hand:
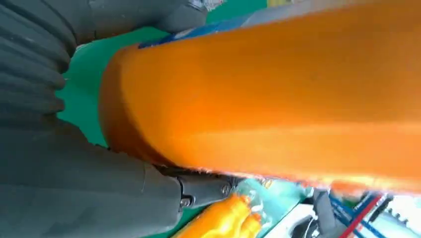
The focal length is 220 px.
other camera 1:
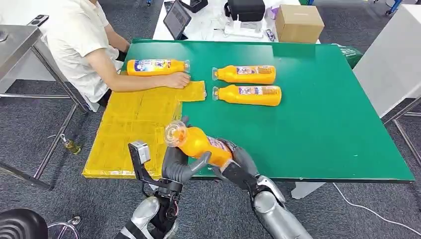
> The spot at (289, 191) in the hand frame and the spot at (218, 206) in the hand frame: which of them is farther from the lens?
The spot at (289, 191) in the hand frame
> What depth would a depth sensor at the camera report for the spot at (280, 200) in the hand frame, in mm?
~665 mm
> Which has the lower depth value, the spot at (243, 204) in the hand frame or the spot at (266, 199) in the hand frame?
The spot at (243, 204) in the hand frame
